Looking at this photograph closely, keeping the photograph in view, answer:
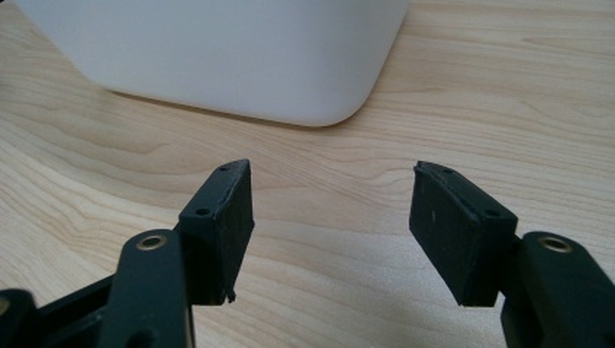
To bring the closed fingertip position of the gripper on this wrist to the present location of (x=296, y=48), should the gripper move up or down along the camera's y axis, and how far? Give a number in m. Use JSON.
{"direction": "up", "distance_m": 0.064}

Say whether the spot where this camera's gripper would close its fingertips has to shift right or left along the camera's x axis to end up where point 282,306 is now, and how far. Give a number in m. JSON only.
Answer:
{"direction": "left", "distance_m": 0.020}

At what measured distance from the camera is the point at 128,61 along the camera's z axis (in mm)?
204

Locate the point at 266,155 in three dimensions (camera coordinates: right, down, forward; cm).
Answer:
(-2.5, -1.1, 19.7)

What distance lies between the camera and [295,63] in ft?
0.493

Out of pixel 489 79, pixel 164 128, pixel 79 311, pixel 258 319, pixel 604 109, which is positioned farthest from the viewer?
pixel 164 128

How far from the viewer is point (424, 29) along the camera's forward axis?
0.790ft

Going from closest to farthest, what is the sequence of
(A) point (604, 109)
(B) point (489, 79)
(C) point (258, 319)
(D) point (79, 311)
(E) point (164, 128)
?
1. (D) point (79, 311)
2. (C) point (258, 319)
3. (A) point (604, 109)
4. (B) point (489, 79)
5. (E) point (164, 128)

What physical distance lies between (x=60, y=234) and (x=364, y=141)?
0.635ft

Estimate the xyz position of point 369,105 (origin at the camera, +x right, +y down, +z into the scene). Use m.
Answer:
(0.040, -0.045, 0.205)

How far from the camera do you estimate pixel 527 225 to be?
143 mm

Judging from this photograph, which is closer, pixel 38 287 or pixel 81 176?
pixel 38 287

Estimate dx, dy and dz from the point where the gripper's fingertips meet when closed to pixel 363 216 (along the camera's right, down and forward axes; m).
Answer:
(0.020, 0.015, 0.048)

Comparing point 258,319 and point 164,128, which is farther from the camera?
point 164,128

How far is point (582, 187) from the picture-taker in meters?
0.148

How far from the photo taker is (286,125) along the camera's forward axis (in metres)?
0.208

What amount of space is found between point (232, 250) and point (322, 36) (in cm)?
10.2

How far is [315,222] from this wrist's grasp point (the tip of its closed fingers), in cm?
5.5

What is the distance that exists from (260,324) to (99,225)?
0.397 feet

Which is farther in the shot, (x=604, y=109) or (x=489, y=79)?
(x=489, y=79)

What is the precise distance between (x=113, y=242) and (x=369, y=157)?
0.155 m

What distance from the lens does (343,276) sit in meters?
0.146

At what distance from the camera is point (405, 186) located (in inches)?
6.54

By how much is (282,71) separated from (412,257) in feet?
0.357

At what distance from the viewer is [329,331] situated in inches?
5.24

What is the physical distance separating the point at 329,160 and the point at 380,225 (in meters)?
0.050

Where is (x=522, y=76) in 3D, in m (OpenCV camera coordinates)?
(0.135, -0.061, 0.195)
